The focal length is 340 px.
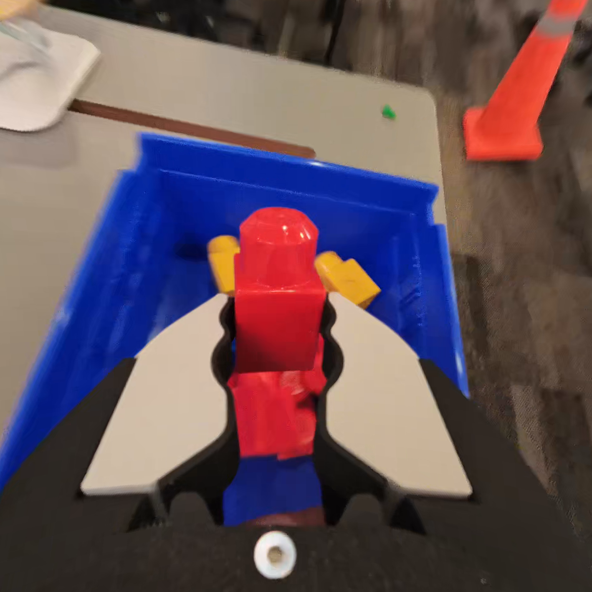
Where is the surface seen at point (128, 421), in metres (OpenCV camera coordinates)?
(-0.037, 0.028, 0.070)

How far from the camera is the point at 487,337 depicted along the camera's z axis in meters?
1.196

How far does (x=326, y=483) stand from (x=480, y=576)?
1.31 inches

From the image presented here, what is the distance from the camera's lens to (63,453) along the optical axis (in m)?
0.063

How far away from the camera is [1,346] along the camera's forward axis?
0.243 metres

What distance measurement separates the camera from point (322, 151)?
406 mm

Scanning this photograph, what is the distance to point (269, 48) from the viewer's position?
1781 mm

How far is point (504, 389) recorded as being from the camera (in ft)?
3.648

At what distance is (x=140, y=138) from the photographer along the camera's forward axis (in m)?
0.228

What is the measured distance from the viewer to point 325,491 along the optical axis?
22.7cm

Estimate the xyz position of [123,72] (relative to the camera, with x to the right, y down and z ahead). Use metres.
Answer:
(-0.206, -0.262, 0.412)

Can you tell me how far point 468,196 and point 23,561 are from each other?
5.648ft

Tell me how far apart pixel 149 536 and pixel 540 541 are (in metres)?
0.062

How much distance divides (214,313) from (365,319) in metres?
0.050

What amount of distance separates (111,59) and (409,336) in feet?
1.544

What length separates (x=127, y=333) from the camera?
22.4 centimetres

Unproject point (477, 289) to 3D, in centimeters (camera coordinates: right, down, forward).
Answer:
(66.8, -1.5, 129.1)
